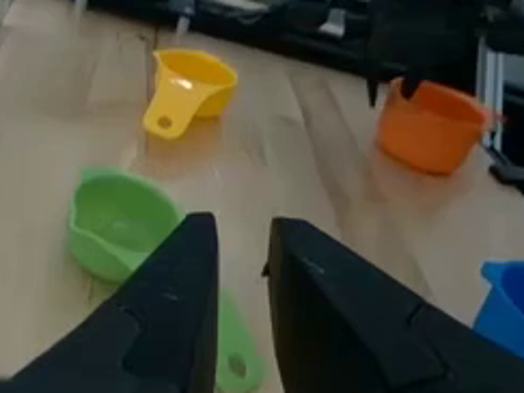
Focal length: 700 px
the orange cup located at (432, 124) span across = 8.1 cm.
true distance the orange cup located at (432, 124) to the yellow cup located at (197, 80) = 20.6 cm.
